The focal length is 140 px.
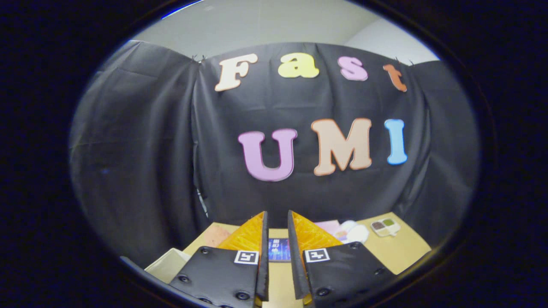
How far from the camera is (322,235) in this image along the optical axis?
3.50 inches

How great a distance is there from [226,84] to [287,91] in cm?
37.6

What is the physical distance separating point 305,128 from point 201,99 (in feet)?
2.218

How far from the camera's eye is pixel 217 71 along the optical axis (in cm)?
68.4

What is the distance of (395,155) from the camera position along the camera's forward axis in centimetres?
61.6

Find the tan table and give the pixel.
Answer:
(402, 253)

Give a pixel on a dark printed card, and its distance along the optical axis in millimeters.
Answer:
[278, 250], 437 millimeters

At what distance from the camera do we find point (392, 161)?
624 mm

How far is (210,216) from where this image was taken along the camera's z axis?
80.1cm

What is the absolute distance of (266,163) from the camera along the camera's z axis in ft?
2.422

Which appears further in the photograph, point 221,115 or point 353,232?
point 221,115

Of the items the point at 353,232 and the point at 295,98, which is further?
the point at 295,98

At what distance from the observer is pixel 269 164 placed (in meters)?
0.737

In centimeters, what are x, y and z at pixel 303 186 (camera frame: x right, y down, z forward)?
(13.7, 15.9, 70.8)

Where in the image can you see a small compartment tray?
(385, 226)

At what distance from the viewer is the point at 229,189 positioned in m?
0.782

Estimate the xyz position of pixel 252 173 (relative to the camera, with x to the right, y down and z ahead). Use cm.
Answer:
(-13.4, 8.3, 74.1)

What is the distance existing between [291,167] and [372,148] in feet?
1.529

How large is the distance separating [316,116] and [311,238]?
2.237ft

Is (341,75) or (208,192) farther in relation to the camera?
(208,192)
